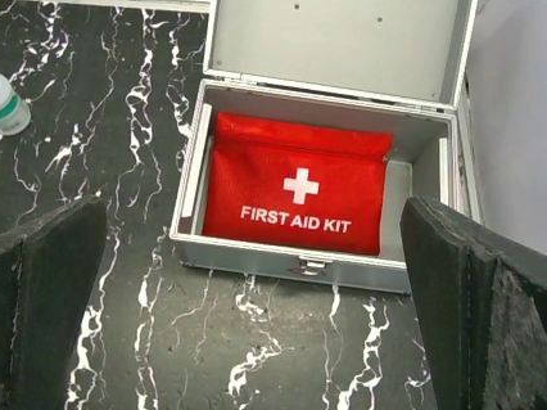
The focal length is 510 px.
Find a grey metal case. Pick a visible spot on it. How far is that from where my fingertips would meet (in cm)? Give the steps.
Where the fingertips would meet: pixel (253, 204), depth ≈ 14.9 cm
Grey metal case: pixel (340, 19), depth ≈ 51.5 cm
Forward = object depth − fingertip depth = 51.5 − 14.9 = 36.6 cm
Right of the fingertips ≈ 6.9 cm
Down from the fingertips ≈ -14.7 cm
Distance = √(forward² + right² + down²) = √(36.6² + 6.9² + (-14.7)²) = 40.0 cm
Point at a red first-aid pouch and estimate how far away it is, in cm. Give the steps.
Location: (289, 184)
Edges: (210, 174), (383, 194)
Size in pixels = √((383 − 210)² + (194 − 174)²) = 174 px
Physical size ≈ 18.1 cm
Depth = focal length × physical size ÷ size in pixels = 510 × 18.1 ÷ 174 = 53.1 cm
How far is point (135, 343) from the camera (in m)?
0.49
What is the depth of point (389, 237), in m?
0.56
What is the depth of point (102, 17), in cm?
64.9
